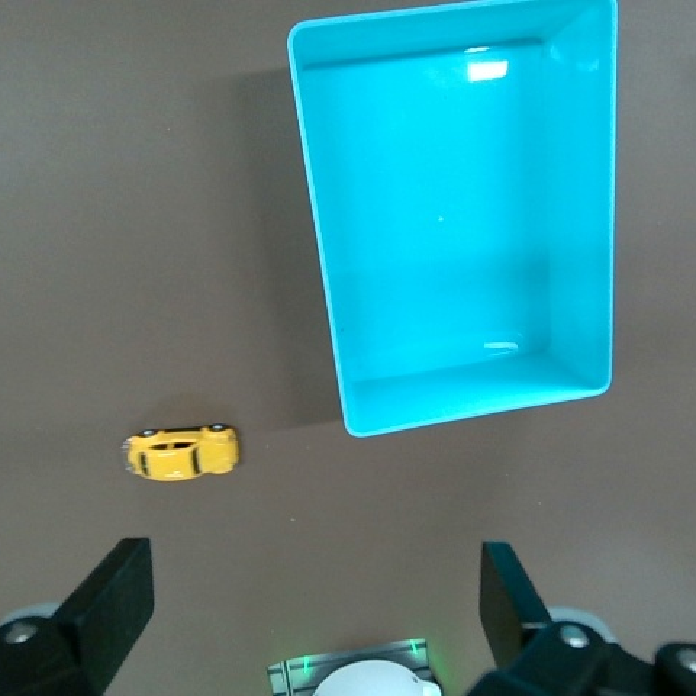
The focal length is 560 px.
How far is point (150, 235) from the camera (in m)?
0.508
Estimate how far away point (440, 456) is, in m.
0.614
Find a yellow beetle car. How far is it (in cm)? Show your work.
Position in the image: (179, 453)
Edges: (127, 458), (238, 449)
Size in pixels = √((238 − 127)² + (458 − 449)²) = 111 px
Real size ≈ 10.8 cm
Depth = focal length × real size ÷ size in pixels = 560 × 10.8 ÷ 111 = 54.5 cm
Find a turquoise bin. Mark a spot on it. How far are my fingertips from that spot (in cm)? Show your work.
Where the fingertips would meet: pixel (321, 554), depth ≈ 16.4 cm
Turquoise bin: pixel (457, 122), depth ≈ 51.1 cm
Ahead = object depth − fingertip depth = 51.1 − 16.4 = 34.7 cm
Right of the fingertips ≈ 10.1 cm
Down from the fingertips ≈ -26.8 cm
Distance = √(ahead² + right² + down²) = √(34.7² + 10.1² + (-26.8)²) = 45.0 cm
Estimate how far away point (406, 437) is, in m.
0.603
